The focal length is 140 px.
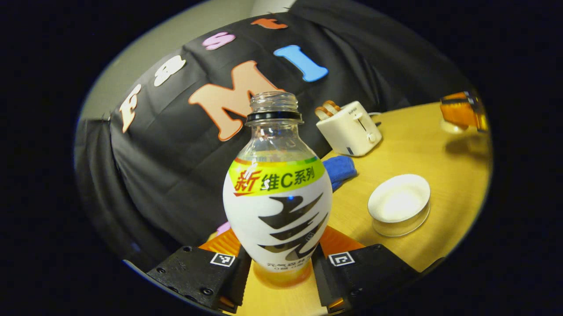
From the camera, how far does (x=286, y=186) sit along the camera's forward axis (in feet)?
0.210

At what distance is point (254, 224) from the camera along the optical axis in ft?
0.211

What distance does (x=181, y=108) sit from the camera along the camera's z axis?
1.760ft

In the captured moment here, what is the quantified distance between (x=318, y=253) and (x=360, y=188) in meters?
0.291

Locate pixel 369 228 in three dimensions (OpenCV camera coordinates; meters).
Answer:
(0.153, 0.139, 0.191)

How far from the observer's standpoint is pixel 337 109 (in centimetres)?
48.8

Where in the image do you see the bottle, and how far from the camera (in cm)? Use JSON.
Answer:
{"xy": [277, 192], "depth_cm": 6.3}

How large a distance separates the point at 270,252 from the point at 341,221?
9.56 inches

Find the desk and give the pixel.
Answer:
(422, 136)

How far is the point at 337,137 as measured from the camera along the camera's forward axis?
49.6 cm

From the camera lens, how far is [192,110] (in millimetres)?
547

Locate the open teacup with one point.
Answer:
[399,204]

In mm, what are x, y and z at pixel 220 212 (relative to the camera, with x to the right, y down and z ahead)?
(-353, 325, 677)

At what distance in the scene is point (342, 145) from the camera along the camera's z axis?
1.652ft

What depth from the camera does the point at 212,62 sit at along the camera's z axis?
20.25 inches

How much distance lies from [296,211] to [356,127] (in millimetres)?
448

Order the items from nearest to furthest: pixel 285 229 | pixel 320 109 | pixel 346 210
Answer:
pixel 285 229
pixel 346 210
pixel 320 109

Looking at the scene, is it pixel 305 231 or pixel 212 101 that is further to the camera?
pixel 212 101

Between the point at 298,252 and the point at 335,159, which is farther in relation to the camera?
the point at 335,159

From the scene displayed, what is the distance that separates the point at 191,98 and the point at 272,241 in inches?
29.84
